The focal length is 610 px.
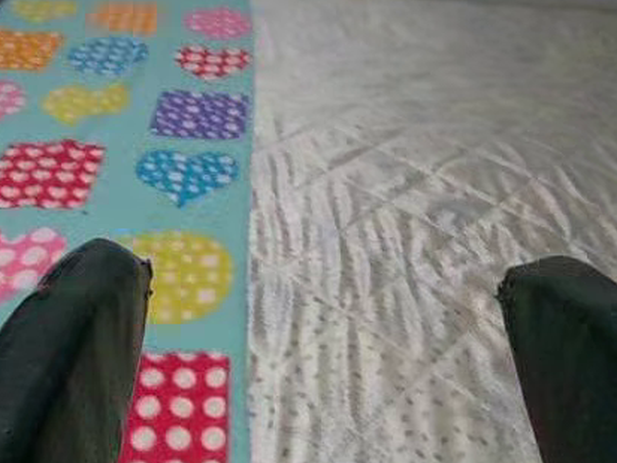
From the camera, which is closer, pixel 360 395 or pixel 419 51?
pixel 360 395

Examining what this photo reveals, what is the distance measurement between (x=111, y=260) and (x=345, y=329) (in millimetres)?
501

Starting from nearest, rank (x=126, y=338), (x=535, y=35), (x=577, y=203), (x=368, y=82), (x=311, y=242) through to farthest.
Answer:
(x=126, y=338) → (x=311, y=242) → (x=577, y=203) → (x=368, y=82) → (x=535, y=35)

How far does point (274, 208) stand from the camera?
0.71 metres

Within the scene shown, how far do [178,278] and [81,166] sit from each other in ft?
0.78

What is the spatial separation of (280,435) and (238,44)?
0.76 metres

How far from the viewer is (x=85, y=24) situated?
1.04 meters

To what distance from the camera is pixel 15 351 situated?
0.211ft

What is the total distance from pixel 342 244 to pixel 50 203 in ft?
1.09

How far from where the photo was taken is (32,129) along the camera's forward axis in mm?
790

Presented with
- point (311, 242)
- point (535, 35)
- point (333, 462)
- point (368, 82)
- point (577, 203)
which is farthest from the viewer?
point (535, 35)

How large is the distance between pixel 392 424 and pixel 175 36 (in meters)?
0.80

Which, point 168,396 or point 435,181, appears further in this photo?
point 435,181

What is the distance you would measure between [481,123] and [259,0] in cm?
55.8

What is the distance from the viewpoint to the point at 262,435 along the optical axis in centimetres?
48.0

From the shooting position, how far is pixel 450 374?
546mm

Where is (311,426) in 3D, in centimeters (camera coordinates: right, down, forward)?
(0.2, 15.8, 49.1)

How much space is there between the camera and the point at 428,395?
1.726ft

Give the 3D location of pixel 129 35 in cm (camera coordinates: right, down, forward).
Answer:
(-30.4, -33.2, 103.3)

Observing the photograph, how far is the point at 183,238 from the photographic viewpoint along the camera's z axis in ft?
2.14

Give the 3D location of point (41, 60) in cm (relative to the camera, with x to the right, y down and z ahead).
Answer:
(-41.4, -26.4, 93.4)

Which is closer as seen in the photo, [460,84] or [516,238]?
[516,238]

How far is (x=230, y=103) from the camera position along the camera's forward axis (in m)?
0.90
